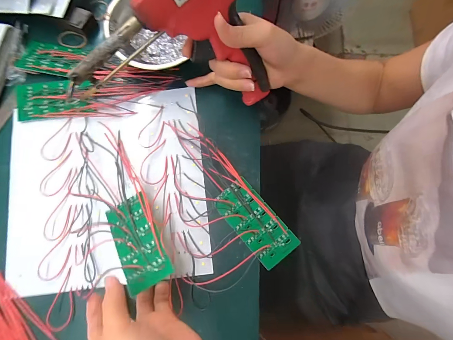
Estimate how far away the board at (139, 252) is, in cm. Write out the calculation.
Opposite edges: (119, 204), (153, 285)
True span ≈ 9.2 cm
Span in pixels = √((153 − 119)² + (285 − 204)²) = 88 px
Focal length ≈ 250 px
Depth = focal length × true span ÷ span in pixels = 250 × 9.2 ÷ 88 = 26.1 cm
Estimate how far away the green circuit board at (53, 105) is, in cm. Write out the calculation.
Opposite edges: (17, 109), (88, 102)
True span ≈ 9.1 cm
Span in pixels = √((88 − 17)² + (109 − 102)²) = 71 px
Depth = focal length × true span ÷ span in pixels = 250 × 9.1 ÷ 71 = 32.0 cm
